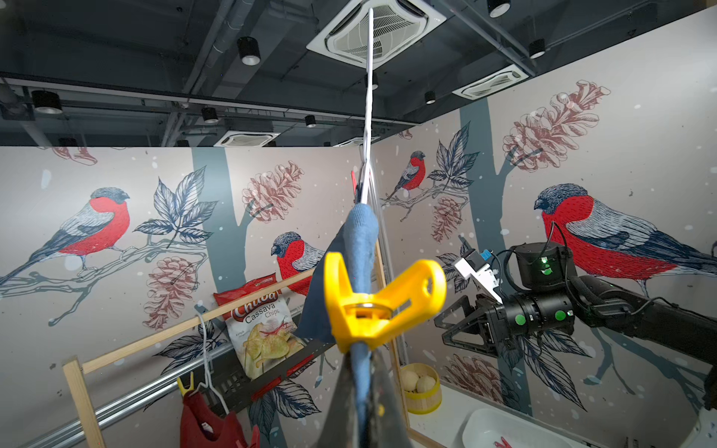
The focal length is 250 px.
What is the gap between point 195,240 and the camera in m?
0.680

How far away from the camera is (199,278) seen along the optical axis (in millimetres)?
683

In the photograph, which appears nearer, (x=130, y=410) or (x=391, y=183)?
(x=130, y=410)

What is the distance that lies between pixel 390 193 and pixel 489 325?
74.1 cm

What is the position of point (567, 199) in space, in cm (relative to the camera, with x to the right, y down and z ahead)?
(56.0, -4.8, 66.8)

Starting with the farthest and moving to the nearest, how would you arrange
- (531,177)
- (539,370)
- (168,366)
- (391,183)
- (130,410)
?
(391,183) > (539,370) > (531,177) > (168,366) > (130,410)

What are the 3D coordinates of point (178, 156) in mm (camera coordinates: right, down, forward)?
(-469, -153, 662)

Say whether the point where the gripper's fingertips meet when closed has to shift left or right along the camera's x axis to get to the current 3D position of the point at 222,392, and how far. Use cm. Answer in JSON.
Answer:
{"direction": "left", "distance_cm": 32.1}

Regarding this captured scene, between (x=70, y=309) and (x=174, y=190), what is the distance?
0.989 ft

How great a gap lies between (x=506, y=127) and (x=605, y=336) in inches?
23.19

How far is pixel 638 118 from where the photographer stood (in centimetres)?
55.8

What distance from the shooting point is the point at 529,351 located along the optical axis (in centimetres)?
80.1

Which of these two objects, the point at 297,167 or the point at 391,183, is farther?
the point at 391,183

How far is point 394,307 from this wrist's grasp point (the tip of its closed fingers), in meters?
0.031

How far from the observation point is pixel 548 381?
2.551 feet

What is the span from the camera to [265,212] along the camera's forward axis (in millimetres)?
816

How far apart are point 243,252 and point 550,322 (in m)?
0.749

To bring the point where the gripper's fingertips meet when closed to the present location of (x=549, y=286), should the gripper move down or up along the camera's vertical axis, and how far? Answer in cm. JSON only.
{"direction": "down", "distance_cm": 4.8}

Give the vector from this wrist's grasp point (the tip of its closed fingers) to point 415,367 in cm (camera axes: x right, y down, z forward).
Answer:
(23.2, 50.1, 90.1)

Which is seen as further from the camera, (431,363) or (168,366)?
(431,363)

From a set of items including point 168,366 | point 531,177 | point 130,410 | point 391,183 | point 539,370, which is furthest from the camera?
point 391,183

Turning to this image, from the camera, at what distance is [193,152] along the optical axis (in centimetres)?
68.6

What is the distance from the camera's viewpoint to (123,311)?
57.3cm

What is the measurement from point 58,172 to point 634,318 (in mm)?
1034

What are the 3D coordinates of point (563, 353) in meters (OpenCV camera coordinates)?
(0.607, 0.370, 0.739)

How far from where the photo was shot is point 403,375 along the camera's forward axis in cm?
95.5

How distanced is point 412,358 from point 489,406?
1.204 ft
